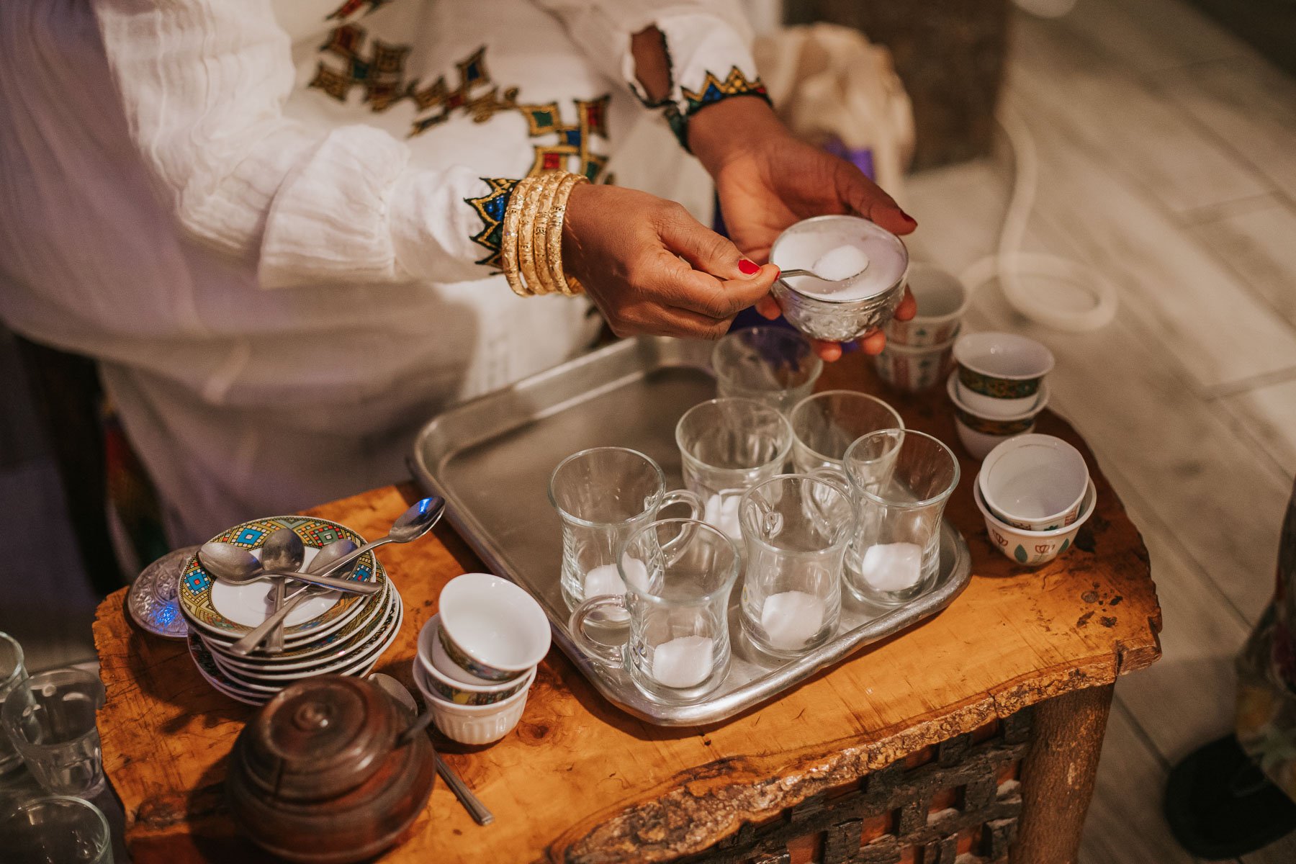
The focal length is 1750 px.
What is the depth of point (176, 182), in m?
1.089
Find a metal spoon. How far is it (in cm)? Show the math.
Location: (253, 570)
Edges: (199, 556), (380, 590)
Span in pixels = √((380 - 199)² + (590 - 556)²) = 184 px
Physical span ≈ 10.2 cm
Depth = focal length × physical span / span in pixels = 1750 × 10.2 / 184 = 97.0 cm
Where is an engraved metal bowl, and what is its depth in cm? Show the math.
Location: (837, 311)
Edges: (832, 217), (842, 341)
Span in pixels = √((842 - 832)² + (341 - 217)²) = 124 px
Physical span ≈ 7.5 cm
Depth = focal length × physical span / span in pixels = 1750 × 7.5 / 124 = 105.8 cm
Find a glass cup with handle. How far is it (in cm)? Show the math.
Location: (667, 610)
Edges: (646, 693), (693, 520)
Span in pixels = √((693 - 646)² + (693 - 520)²) = 179 px
Physical span ≈ 9.9 cm
Depth = focal length × physical span / span in pixels = 1750 × 9.9 / 179 = 96.8 cm
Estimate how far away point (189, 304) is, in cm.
118.9
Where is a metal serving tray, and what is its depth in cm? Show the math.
Location: (641, 419)
Edges: (459, 407), (855, 648)
Span in pixels = √((855 - 459)² + (648 - 407)²) = 464 px
Physical span ≈ 30.4 cm
Depth = focal length × physical span / span in pixels = 1750 × 30.4 / 464 = 114.7 cm
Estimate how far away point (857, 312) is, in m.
1.039
